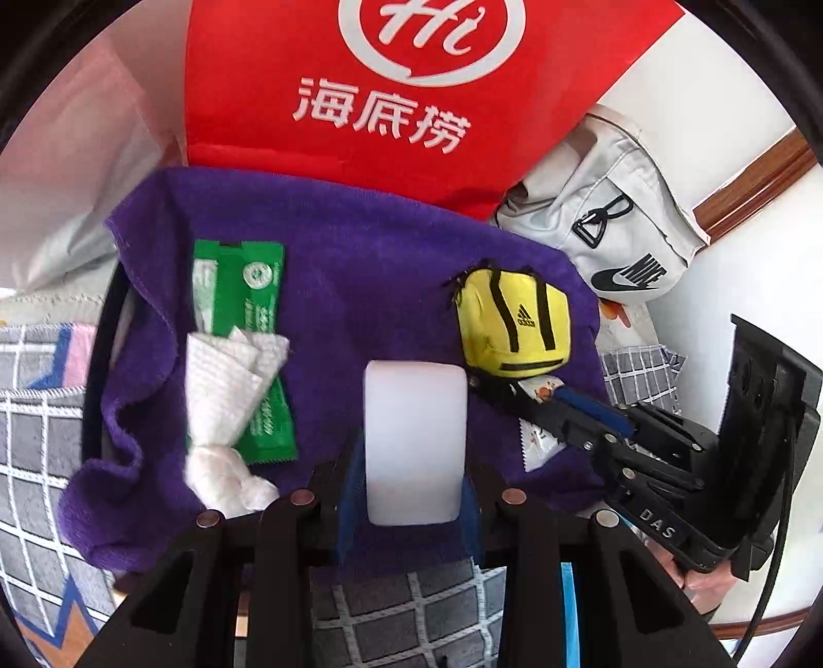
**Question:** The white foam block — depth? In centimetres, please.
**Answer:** 9.4 cm

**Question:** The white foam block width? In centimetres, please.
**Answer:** 3.1 cm

